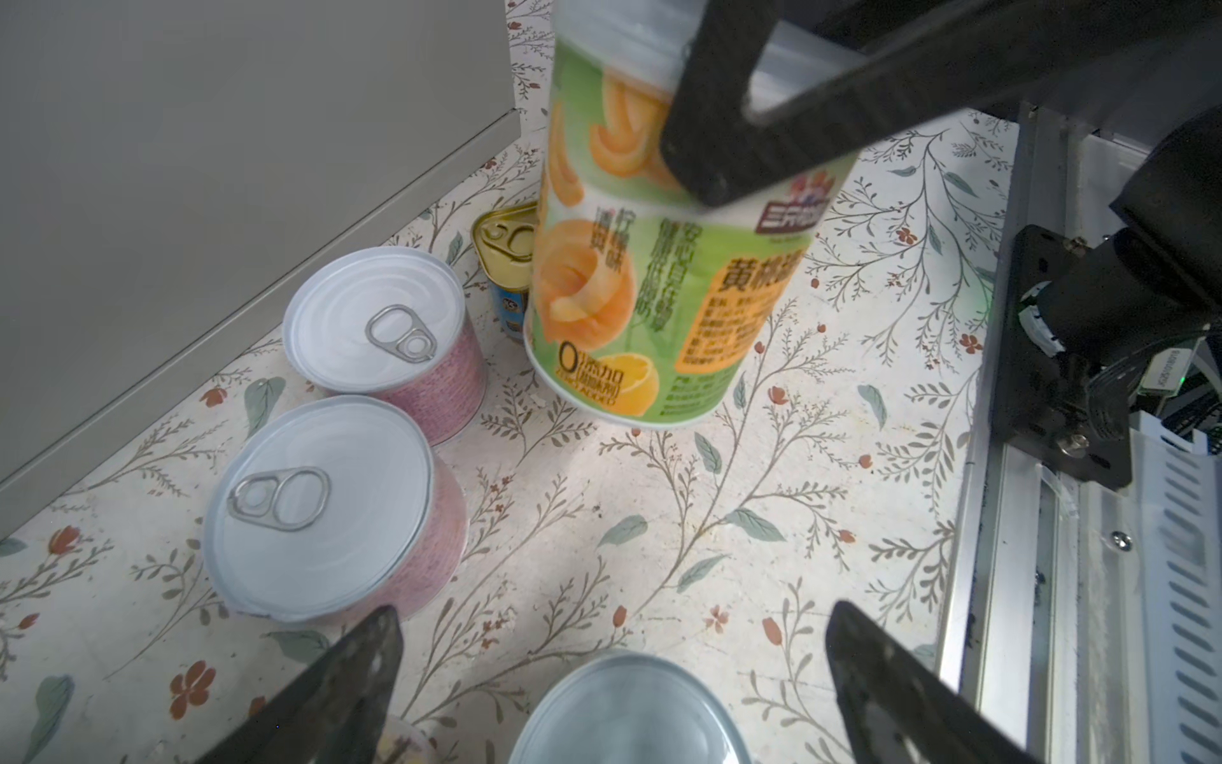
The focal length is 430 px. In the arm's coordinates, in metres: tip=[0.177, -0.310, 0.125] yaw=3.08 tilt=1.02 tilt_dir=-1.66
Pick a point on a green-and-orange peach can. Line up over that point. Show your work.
Green-and-orange peach can: pixel (654, 278)
Where the gripper would land: (592, 648)
Error right in the image: about 0.008 m
Error up in the image: about 0.063 m
Image right, in the arm's axes = (cos(yaw), sin(yaw)) = (cos(3.08), sin(3.08)) = (-0.998, 0.062)
Image up, in the arm's axes = (-sin(yaw), cos(yaw)) = (-0.062, -0.998)
Move = error right * image right + error up * image up = 0.008 * (-0.998, 0.062) + 0.063 * (-0.062, -0.998) = (-0.012, -0.062) m
Target = tip + move = (0.177, -0.310) + (-0.012, -0.062) = (0.165, -0.372) m
Length of the move = sqrt((-0.012)^2 + (-0.062)^2) = 0.063 m
Lined up already (within 0.02 m)? 0.063 >= 0.02, so no
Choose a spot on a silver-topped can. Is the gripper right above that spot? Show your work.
Silver-topped can: pixel (628, 708)
Where the gripper would land: (592, 648)
Error right in the image: about 0.009 m
Error up in the image: about -0.016 m
Image right, in the arm's axes = (cos(yaw), sin(yaw)) = (cos(3.08), sin(3.08)) = (-0.998, 0.062)
Image up, in the arm's axes = (-sin(yaw), cos(yaw)) = (-0.062, -0.998)
Move = error right * image right + error up * image up = 0.009 * (-0.998, 0.062) + (-0.016) * (-0.062, -0.998) = (-0.008, 0.017) m
Target = tip + move = (0.177, -0.310) + (-0.008, 0.017) = (0.169, -0.293) m
Length of the move = sqrt((-0.008)^2 + 0.017^2) = 0.019 m
Lined up (within 0.02 m)? 0.019 < 0.02, so yes
